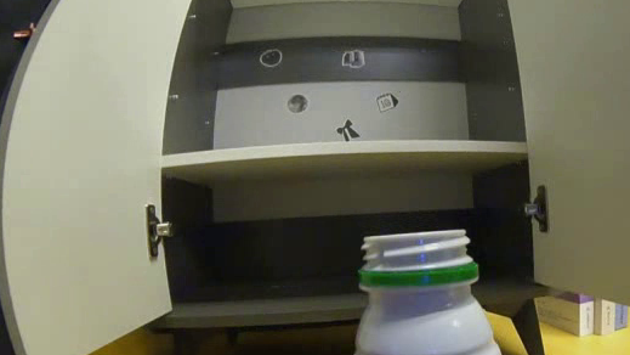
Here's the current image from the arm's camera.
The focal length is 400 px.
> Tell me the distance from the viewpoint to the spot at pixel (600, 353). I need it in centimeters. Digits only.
37.7
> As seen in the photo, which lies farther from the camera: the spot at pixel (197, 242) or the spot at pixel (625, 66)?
spot at pixel (197, 242)
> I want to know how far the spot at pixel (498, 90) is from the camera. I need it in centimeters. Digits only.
54.6
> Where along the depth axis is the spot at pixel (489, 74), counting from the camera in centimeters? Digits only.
57.7
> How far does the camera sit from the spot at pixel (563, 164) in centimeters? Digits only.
35.6
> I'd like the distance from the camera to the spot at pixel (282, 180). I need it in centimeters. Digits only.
65.5
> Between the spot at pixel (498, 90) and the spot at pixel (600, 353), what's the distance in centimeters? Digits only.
48.2
